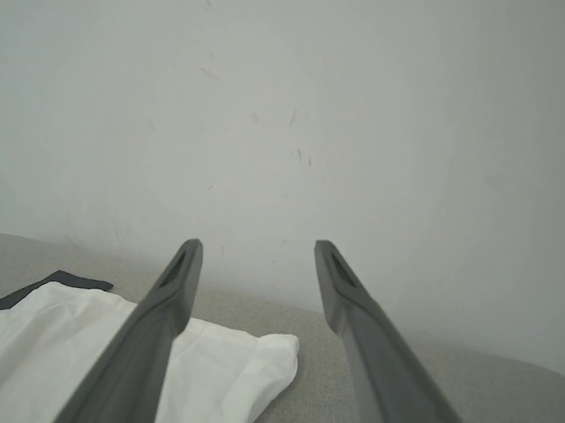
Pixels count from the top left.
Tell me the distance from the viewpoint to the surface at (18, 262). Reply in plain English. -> Around 0.428 meters.
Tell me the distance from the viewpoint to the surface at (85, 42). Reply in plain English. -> Around 0.479 meters.
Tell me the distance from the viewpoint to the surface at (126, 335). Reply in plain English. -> Around 0.067 meters.
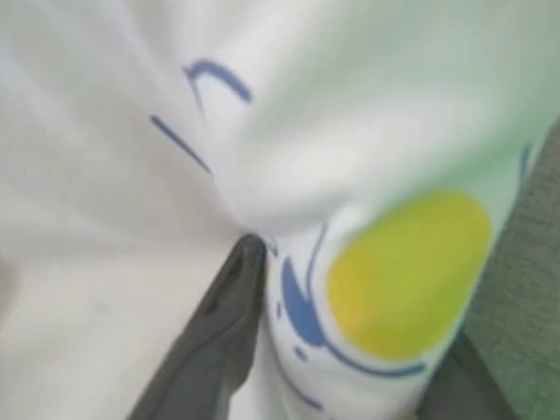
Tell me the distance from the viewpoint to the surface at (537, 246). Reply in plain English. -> Around 0.085 meters.
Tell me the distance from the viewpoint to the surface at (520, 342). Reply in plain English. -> Around 0.086 meters.
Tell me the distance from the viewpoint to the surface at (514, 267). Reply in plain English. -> Around 0.087 meters.
